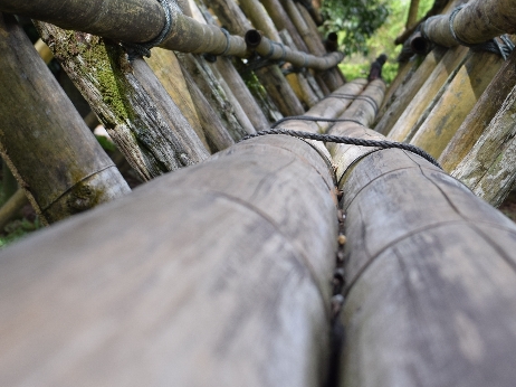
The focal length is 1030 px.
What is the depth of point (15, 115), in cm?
106.7
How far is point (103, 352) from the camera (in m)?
0.737
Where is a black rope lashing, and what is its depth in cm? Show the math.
Location: (351, 140)
Edges: (239, 140), (442, 167)
Span in the image = sqrt((442 - 239)**2 + (167 - 140)**2) = 205 px
True span ~ 22.0 cm
Distance from the camera = focal length * true span / span in the image = 1030 * 22.0 / 205 = 110.5 cm
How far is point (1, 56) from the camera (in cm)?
105.9
